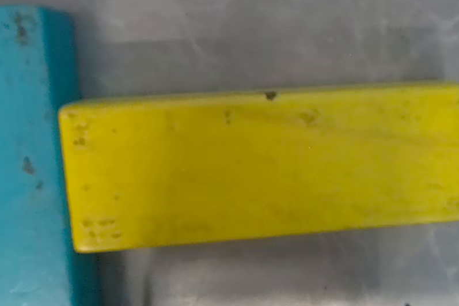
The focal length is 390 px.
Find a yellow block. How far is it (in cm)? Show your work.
Location: (248, 164)
Endpoints: (268, 91), (280, 234)
Size in the image = √((280 − 268)² + (234 − 91)²) = 144 px
Actual size ≈ 3.0 cm
Distance from the camera = focal length × actual size ÷ size in the image = 390 × 3.0 ÷ 144 = 8.1 cm
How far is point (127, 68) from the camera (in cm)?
9.2
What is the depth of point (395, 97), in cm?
8.5
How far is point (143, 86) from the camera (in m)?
0.093
